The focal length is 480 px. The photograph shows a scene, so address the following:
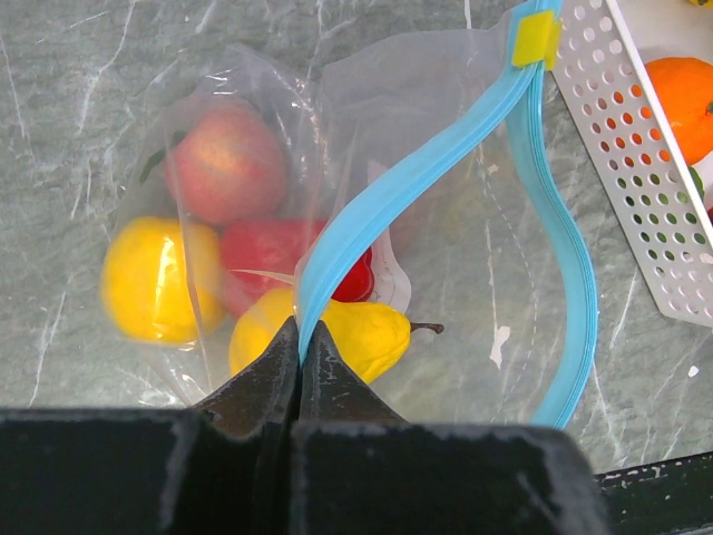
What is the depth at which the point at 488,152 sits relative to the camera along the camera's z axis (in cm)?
36.3

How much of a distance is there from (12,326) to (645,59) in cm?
49.9

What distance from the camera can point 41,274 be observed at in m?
0.305

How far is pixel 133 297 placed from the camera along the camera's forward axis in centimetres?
25.1

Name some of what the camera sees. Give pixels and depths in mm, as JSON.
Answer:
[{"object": "zip-top bag", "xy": [359, 112], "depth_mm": 333}, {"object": "red pepper", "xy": [281, 251], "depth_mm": 271}, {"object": "peach-coloured fruit", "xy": [225, 165], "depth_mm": 265}, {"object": "zipper", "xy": [414, 178], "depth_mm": 119}]

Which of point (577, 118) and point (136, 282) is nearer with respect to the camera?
point (136, 282)

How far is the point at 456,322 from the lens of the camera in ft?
1.204

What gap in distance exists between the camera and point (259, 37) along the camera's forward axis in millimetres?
324

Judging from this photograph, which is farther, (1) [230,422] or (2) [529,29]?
(2) [529,29]

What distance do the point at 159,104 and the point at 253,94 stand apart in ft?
0.205

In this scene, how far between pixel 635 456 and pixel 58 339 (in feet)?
1.494

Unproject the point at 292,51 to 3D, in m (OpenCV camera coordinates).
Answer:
(-0.044, -0.148, 0.329)

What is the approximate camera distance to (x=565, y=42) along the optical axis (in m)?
0.336

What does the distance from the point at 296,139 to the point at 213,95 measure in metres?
0.064

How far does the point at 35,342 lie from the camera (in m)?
0.307

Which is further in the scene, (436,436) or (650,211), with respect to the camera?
(650,211)

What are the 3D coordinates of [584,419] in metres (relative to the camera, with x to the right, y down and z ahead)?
(0.183, 0.123, 0.396)

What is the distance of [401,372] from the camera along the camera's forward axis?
36.1 cm
